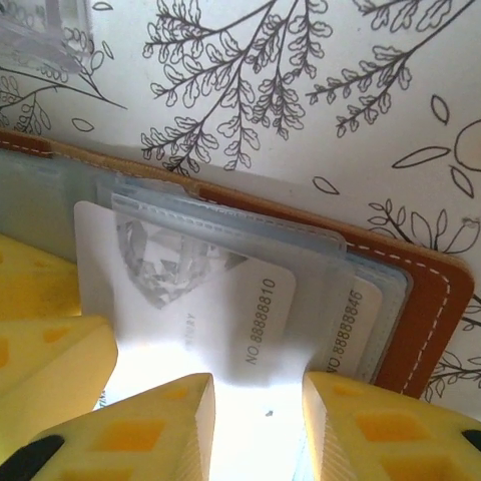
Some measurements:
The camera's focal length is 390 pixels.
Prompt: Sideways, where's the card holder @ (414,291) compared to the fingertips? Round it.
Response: 3 cm right to line up with the card holder @ (414,291).

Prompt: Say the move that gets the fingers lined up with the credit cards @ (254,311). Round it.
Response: Correction is 0 cm left and 2 cm up.

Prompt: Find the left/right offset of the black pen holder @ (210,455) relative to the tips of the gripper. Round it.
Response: There isn't a black pen holder in this view.

